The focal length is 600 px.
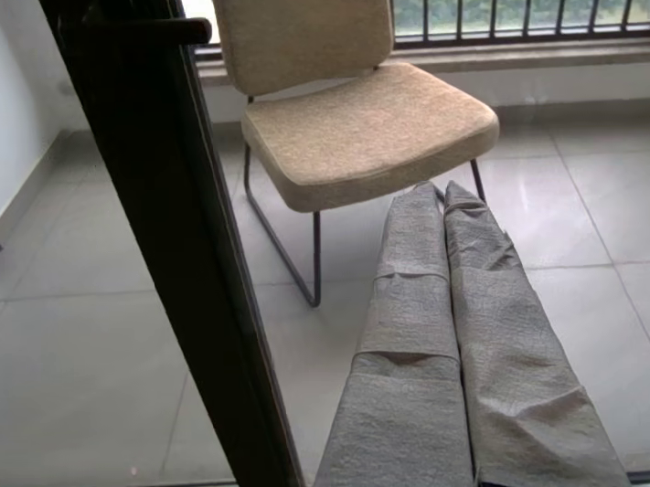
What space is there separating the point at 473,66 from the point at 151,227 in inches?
75.60

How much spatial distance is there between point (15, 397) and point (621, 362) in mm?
1541

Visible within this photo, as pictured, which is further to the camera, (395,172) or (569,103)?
(569,103)

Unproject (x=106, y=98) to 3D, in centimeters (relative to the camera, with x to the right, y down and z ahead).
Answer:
(-18.4, -12.4, 52.7)

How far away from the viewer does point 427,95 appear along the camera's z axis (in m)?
1.762

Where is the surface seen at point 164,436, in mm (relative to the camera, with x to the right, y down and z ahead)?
(-373, 455, 1447)

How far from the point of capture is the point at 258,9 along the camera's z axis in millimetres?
1727

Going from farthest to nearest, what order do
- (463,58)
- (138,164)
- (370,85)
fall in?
(463,58)
(370,85)
(138,164)

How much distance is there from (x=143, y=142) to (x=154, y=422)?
3.577 ft

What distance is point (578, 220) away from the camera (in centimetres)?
188.2

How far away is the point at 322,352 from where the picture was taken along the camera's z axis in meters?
1.596

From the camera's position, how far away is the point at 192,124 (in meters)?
0.556

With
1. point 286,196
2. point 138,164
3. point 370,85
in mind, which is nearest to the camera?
point 138,164

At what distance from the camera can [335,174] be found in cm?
147.8

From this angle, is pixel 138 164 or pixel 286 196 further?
pixel 286 196

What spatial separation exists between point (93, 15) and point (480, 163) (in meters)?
1.862

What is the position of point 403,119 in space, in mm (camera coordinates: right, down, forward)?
(227, -352, 1675)

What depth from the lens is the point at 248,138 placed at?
1.774 meters

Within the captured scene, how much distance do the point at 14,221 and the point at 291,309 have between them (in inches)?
43.59

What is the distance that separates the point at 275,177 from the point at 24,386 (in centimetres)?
84.7

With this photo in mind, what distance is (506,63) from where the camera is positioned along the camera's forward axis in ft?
7.339

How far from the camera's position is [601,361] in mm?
1439

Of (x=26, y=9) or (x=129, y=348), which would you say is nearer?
(x=129, y=348)
